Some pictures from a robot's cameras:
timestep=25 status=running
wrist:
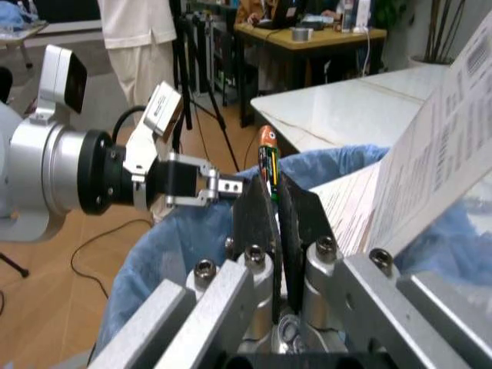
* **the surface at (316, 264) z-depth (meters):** 0.09
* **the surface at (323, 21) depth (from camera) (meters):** 1.85
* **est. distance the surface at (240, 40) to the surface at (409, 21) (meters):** 1.71
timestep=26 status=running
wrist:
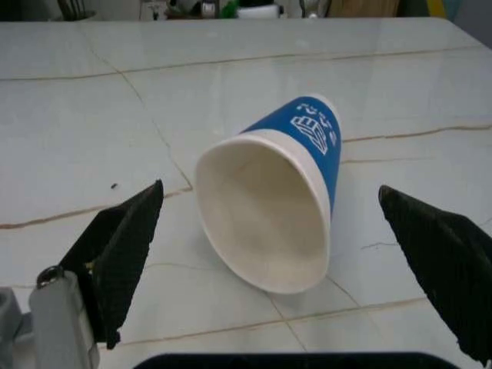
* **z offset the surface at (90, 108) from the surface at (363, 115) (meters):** 0.05
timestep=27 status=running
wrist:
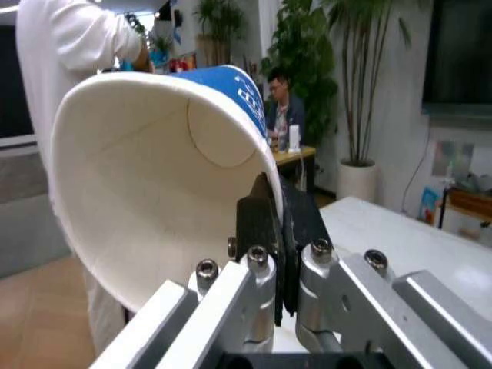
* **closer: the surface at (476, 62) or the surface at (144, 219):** surface at (144, 219)
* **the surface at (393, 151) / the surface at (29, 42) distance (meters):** 2.74
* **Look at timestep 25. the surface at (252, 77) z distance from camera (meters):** 2.45
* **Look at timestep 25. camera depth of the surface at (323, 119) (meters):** 0.62
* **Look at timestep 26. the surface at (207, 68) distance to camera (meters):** 0.42
